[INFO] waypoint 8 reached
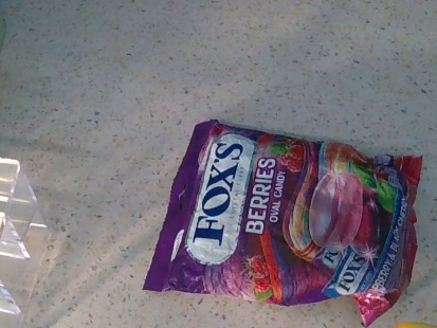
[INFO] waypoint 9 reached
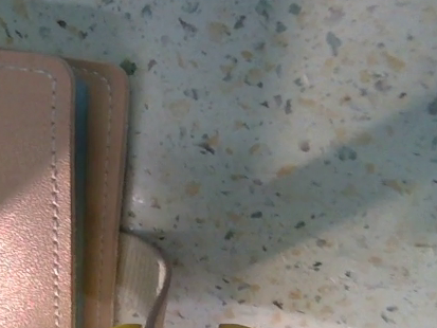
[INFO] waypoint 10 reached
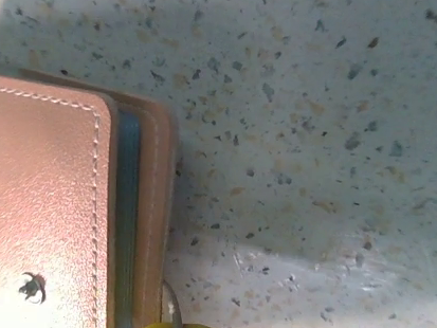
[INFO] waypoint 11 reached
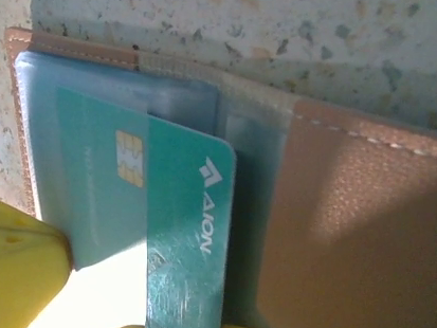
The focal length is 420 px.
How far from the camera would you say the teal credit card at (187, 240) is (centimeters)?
The depth of the teal credit card at (187, 240) is 8.2 cm.

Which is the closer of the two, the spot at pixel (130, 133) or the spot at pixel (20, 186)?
Between the spot at pixel (130, 133) and the spot at pixel (20, 186), the one that comes first in depth is the spot at pixel (130, 133).

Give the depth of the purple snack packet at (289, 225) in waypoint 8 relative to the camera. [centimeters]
Measured from the camera, the purple snack packet at (289, 225) in waypoint 8 is 25.2 cm away.

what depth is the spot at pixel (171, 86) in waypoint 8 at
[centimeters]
The spot at pixel (171, 86) in waypoint 8 lies at roughly 35.9 cm from the camera.

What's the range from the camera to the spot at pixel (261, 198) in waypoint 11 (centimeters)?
The spot at pixel (261, 198) in waypoint 11 has a depth from the camera of 7.8 cm.

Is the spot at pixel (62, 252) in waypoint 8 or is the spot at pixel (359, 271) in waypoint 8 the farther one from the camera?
Looking at the spot at pixel (62, 252) in waypoint 8 and the spot at pixel (359, 271) in waypoint 8, the one further back is the spot at pixel (62, 252) in waypoint 8.

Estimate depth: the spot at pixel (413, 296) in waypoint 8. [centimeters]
The image puts the spot at pixel (413, 296) in waypoint 8 at a depth of 27.0 cm.

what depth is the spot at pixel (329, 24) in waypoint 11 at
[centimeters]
The spot at pixel (329, 24) in waypoint 11 has a depth from the camera of 6.8 cm.

